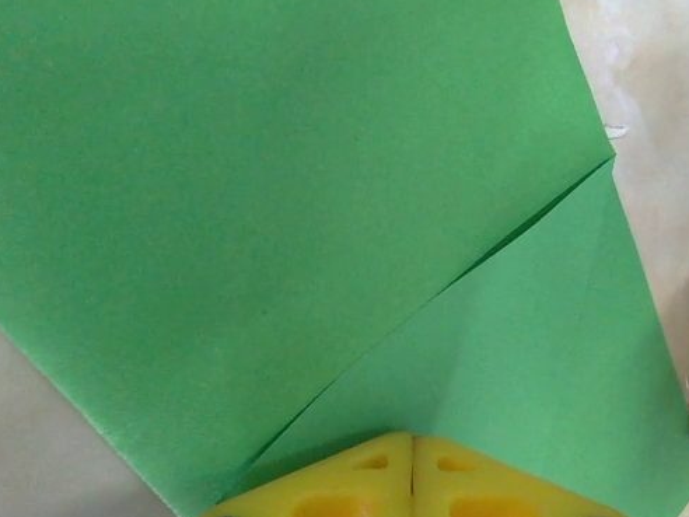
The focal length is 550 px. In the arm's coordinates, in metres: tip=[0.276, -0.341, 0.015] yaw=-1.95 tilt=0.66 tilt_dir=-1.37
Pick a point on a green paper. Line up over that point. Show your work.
Green paper: at (254, 135)
Where the gripper would land: (408, 460)
Gap right in the image ≈ -0.026 m
Gap up in the image ≈ 0.053 m
Image right, in the arm's axes = (cos(yaw), sin(yaw)) = (cos(-1.95), sin(-1.95)) = (-0.370, -0.929)
Image up, in the arm's axes = (-sin(yaw), cos(yaw)) = (0.929, -0.370)
Move = gap right × image right + gap up × image up = -0.026 × (-0.370, -0.929) + 0.053 × (0.929, -0.370) = (0.059, 0.005) m
Goal = tip + move = (0.276, -0.341) + (0.059, 0.005) = (0.335, -0.336) m
Length of the move = √(0.059² + 0.005²) = 0.059 m
Already lined up (within 0.02 m)? 0.059 ≥ 0.02, so no
